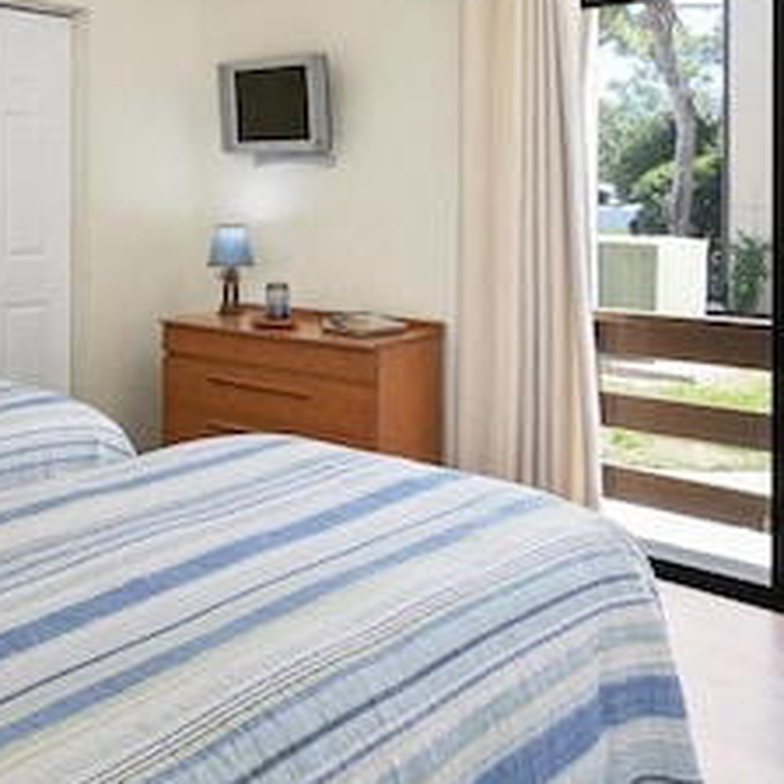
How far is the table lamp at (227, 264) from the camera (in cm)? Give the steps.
Opposite edges: (228, 224), (228, 315)
Physical size ≈ 37.7 cm
Apparent size = 315 - 224 = 91 px
Focal length ≈ 1040 px
Depth = focal length * physical size / apparent size = 1040 * 37.7 / 91 = 430.9 cm
